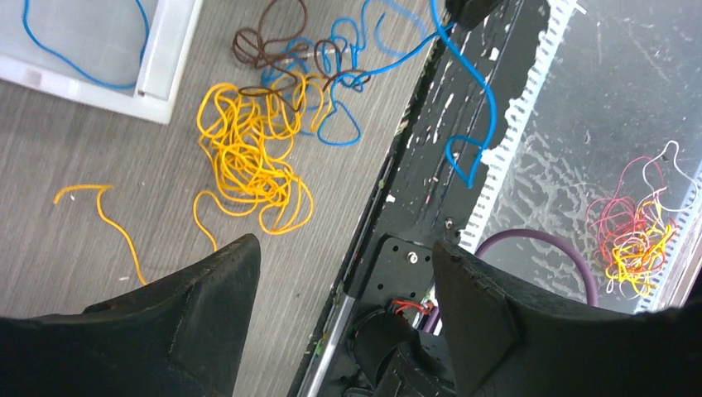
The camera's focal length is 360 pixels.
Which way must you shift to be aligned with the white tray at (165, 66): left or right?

left

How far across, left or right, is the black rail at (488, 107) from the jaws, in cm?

right: 14.3

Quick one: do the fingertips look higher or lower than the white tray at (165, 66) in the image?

lower

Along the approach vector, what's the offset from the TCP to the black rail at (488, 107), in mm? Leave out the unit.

222

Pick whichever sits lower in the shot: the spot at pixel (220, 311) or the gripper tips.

the spot at pixel (220, 311)

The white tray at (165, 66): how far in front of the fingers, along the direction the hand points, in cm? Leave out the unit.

12.6

